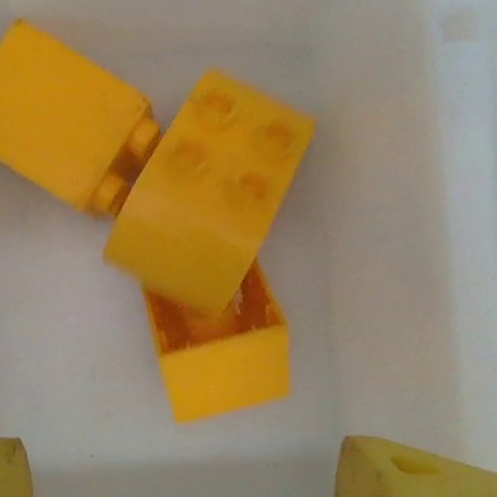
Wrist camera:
### Judging by the camera view, is the yellow brick @ 224,361 within 3cm of the gripper's fingertips, straight-line?
(A) No
(B) Yes
(A)

### Is the gripper horizontally offset to the right of the yellow lego @ 43,109?
(A) No
(B) Yes
(B)

### Relative to the photo, should the yellow brick @ 224,361 be pushed down or up so it arrives at the yellow lego @ 43,109?
(A) up
(B) down
(A)

